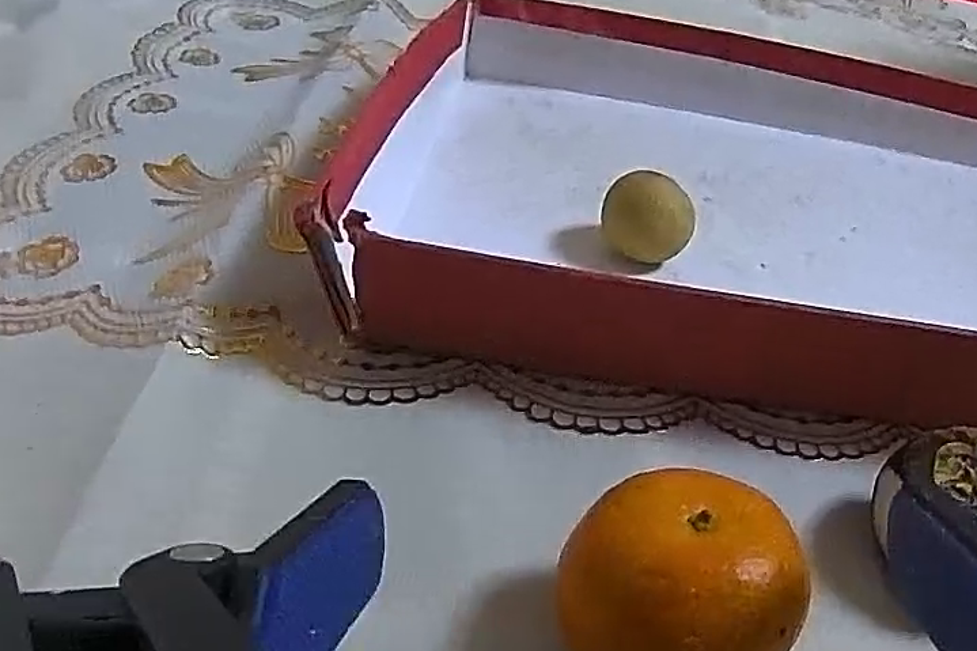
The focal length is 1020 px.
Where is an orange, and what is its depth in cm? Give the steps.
Pixel: (681, 579)
Edges: (556, 589), (810, 589)
Size in the image = 810 - 556 = 254 px
Real size ~ 4.2 cm
Depth = focal length * real size / size in the image = 1020 * 4.2 / 254 = 16.9 cm
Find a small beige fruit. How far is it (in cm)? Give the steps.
Pixel: (650, 223)
Edges: (613, 184), (679, 250)
Size in the image = sqrt((679 - 613)**2 + (250 - 184)**2) = 93 px
Real size ~ 2.6 cm
Depth = focal length * real size / size in the image = 1020 * 2.6 / 93 = 28.5 cm
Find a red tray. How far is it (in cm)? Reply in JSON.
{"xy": [885, 260], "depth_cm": 32.5}
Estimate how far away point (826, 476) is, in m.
0.228
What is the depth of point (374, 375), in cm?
22.7
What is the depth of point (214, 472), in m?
0.187
